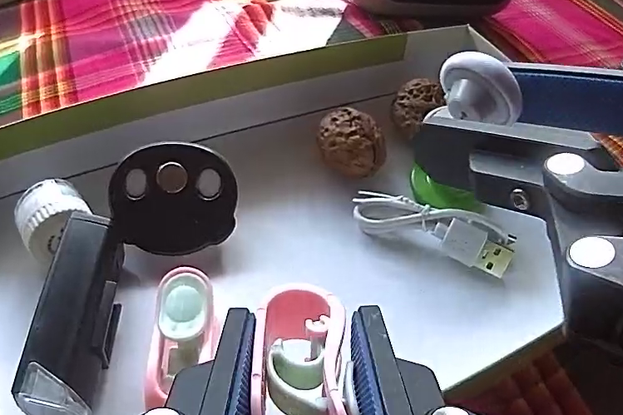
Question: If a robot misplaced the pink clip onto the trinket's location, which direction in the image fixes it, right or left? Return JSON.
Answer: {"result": "left"}

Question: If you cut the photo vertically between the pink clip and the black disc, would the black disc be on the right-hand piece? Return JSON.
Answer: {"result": "no"}

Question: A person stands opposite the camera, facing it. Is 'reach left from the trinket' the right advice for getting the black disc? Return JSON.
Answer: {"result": "no"}

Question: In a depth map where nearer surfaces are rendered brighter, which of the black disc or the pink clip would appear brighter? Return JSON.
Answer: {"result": "the pink clip"}

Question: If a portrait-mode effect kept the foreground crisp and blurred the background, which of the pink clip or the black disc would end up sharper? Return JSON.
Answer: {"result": "the pink clip"}

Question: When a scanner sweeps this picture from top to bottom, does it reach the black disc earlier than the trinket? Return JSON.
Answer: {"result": "no"}

